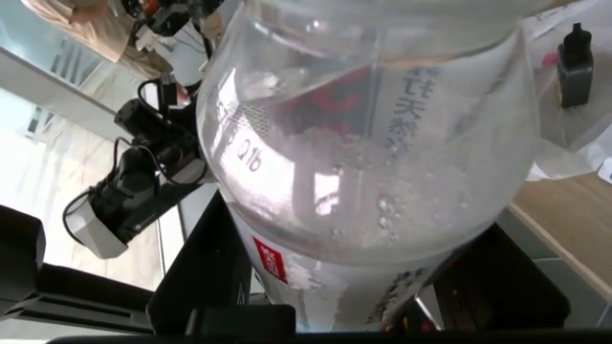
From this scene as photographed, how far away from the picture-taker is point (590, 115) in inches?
17.53

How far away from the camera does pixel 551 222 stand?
0.479m

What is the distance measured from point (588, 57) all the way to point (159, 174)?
0.641 metres

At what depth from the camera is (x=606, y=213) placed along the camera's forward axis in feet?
1.465

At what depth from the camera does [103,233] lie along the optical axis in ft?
1.647

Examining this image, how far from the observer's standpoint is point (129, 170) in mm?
485

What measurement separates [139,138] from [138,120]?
2.8 centimetres

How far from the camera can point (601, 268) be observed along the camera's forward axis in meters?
0.425

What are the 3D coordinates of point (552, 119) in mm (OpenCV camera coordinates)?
(399, -83, 498)

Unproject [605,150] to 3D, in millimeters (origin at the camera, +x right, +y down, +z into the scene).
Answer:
(418, -29, 429)

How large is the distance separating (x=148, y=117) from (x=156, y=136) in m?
0.031

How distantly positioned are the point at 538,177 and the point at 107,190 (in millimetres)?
683

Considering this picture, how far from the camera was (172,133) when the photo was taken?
0.492 metres

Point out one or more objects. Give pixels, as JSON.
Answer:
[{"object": "bottle", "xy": [373, 143]}]

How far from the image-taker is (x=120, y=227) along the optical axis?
1.705 ft
